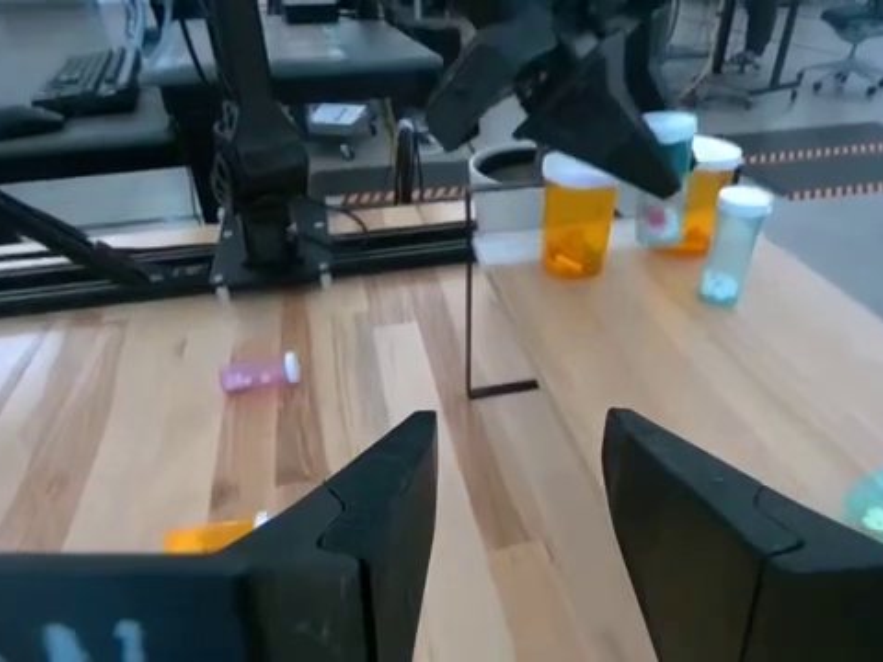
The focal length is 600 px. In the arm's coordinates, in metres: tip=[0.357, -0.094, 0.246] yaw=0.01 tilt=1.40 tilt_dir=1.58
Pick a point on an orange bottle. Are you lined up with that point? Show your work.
Orange bottle: at (578, 217)
Going straight down, the gripper lands: below the picture
Gap right in the picture: about 0.052 m
Gap up in the picture: about 0.243 m
Picture right, in the arm's axes = (cos(yaw), sin(yaw)) = (cos(0.01), sin(0.01)) = (1.000, 0.010)
Picture up, in the arm's axes = (-sin(yaw), cos(yaw)) = (-0.010, 1.000)
Move = gap right * picture right + gap up * picture up = 0.052 * (1.000, 0.010) + 0.243 * (-0.010, 1.000) = (0.050, 0.244) m
Goal = tip + move = (0.357, -0.094) + (0.050, 0.244) = (0.407, 0.150) m
Distance to move = sqrt(0.050^2 + 0.244^2) = 0.249 m
Lined up (within 0.02 m)? 0.249 >= 0.02, so no
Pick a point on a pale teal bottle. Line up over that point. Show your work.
Pale teal bottle: at (729, 243)
Going straight down, the gripper lands: below the picture
Gap right in the picture: about 0.132 m
Gap up in the picture: about 0.221 m
Picture right, in the arm's axes = (cos(yaw), sin(yaw)) = (cos(0.01), sin(0.01)) = (1.000, 0.010)
Picture up, in the arm's axes = (-sin(yaw), cos(yaw)) = (-0.010, 1.000)
Move = gap right * picture right + gap up * picture up = 0.132 * (1.000, 0.010) + 0.221 * (-0.010, 1.000) = (0.130, 0.222) m
Goal = tip + move = (0.357, -0.094) + (0.130, 0.222) = (0.487, 0.128) m
Distance to move = sqrt(0.130^2 + 0.222^2) = 0.257 m
Lined up before the move (within 0.02 m)? 0.257 >= 0.02, so no
